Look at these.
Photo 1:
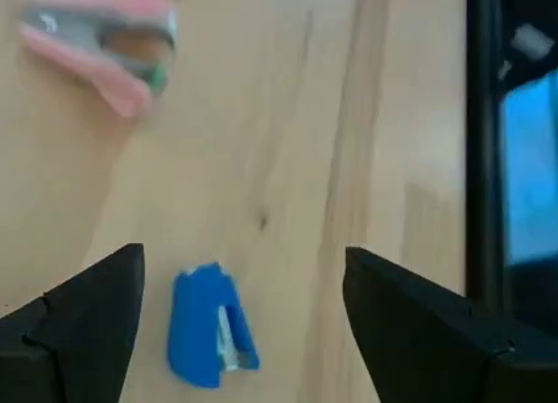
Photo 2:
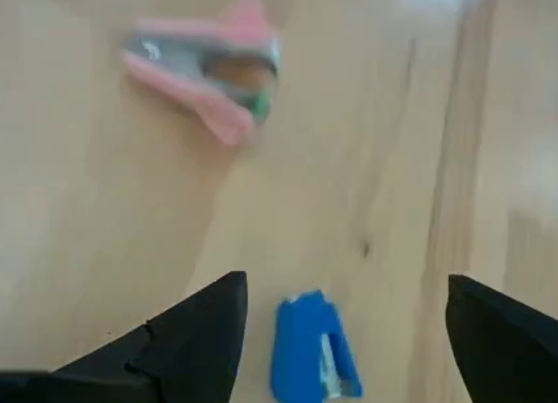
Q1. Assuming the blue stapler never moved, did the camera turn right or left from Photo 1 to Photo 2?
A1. left

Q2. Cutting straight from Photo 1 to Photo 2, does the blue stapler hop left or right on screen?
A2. right

